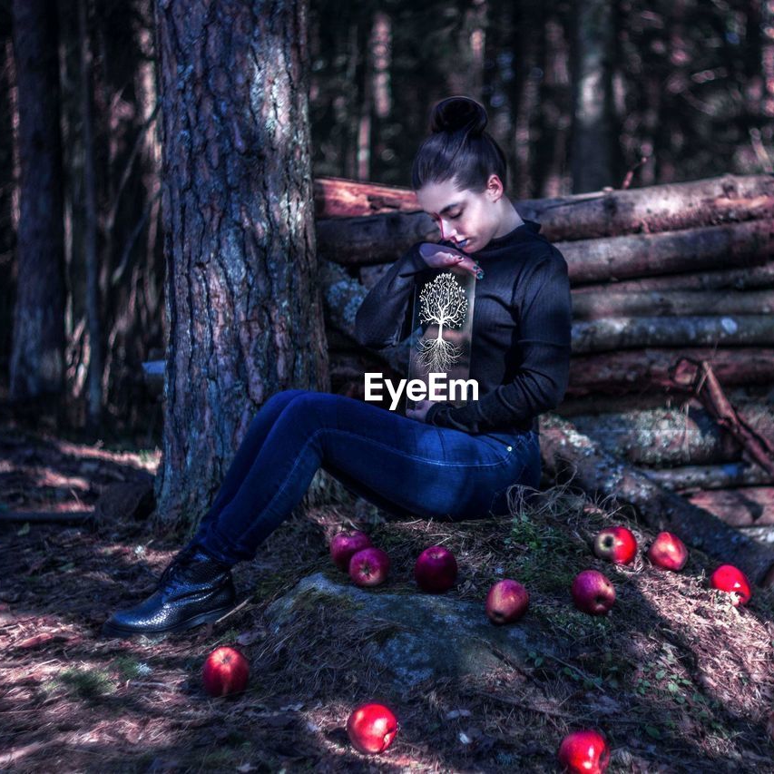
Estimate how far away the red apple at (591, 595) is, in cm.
358.4
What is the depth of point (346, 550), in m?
3.96
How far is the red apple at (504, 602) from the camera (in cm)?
344.9
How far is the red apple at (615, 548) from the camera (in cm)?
414.8
